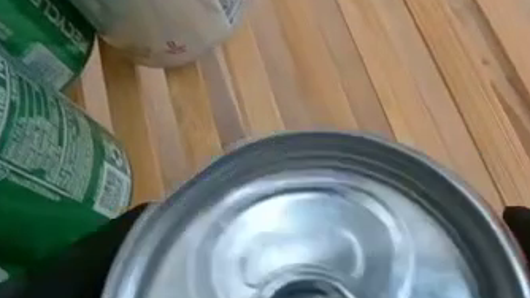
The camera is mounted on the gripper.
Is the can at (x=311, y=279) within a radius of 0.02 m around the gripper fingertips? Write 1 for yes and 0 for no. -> 0
